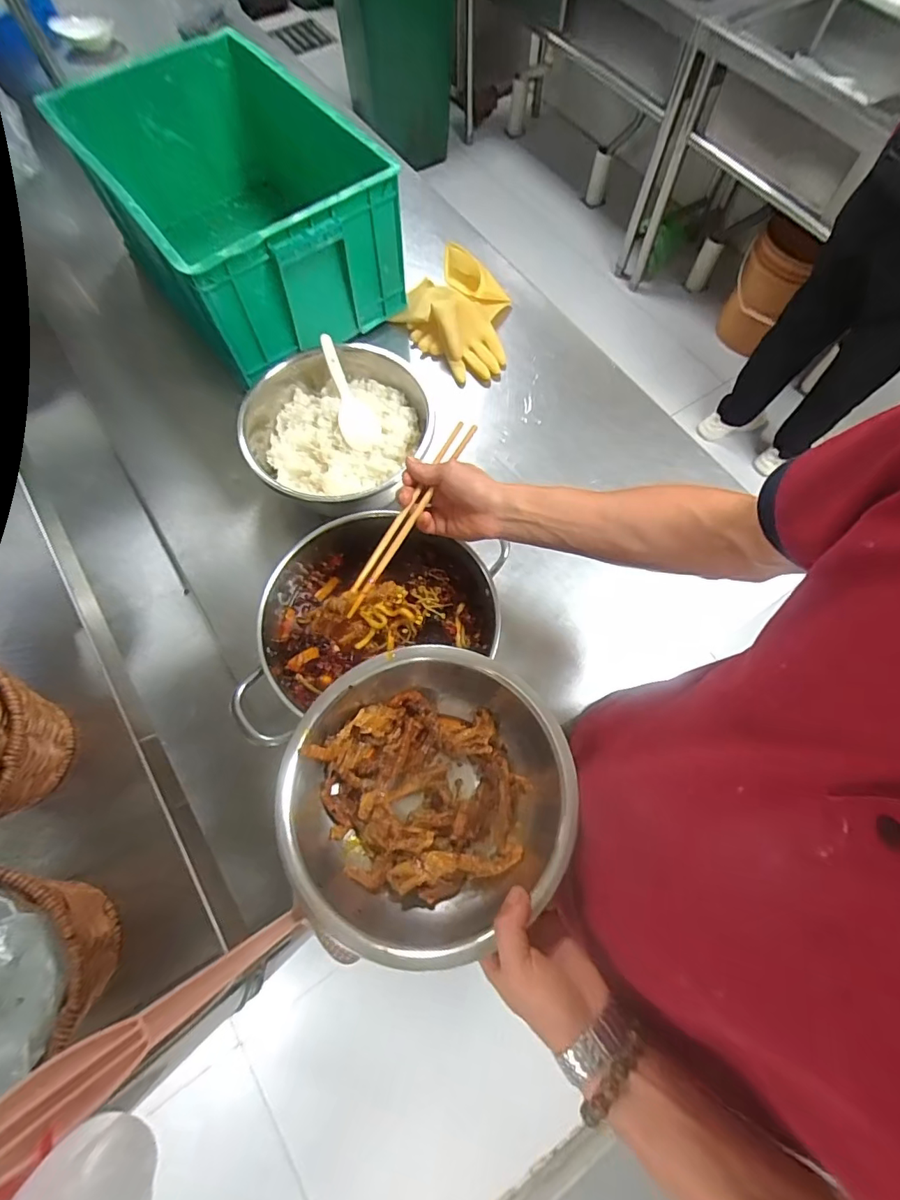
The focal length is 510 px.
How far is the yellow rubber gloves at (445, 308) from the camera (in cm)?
88.6
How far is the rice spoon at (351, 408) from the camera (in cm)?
74.6
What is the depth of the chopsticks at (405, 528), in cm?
55.0
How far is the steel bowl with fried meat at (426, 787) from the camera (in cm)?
48.1
